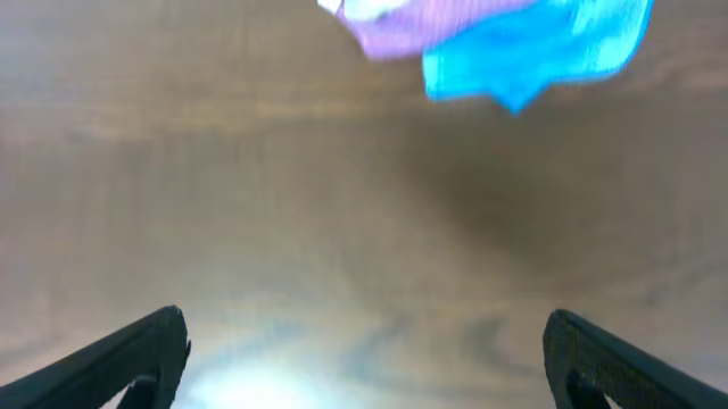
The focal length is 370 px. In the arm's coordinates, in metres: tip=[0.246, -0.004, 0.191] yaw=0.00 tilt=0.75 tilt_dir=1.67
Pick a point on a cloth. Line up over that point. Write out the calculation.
Cloth: pixel (567, 40)
Spot straight below the gripper: (385, 329)
Error right in the image ≈ 0.157 m
Error up in the image ≈ 0.229 m
Image right, in the arm's axes = (cos(yaw), sin(yaw)) = (cos(0.00), sin(0.00)) = (1.000, 0.000)
Image up, in the arm's axes = (-sin(yaw), cos(yaw)) = (0.000, 1.000)
Move = error right × image right + error up × image up = 0.157 × (1.000, 0.000) + 0.229 × (0.000, 1.000) = (0.157, 0.229) m
New position = tip + move = (0.246, -0.004) + (0.157, 0.229) = (0.403, 0.225) m
Distance to move = √(0.157² + 0.229²) = 0.278 m
Lined up to begin with (within 0.02 m)? 0.278 ≥ 0.02, so no
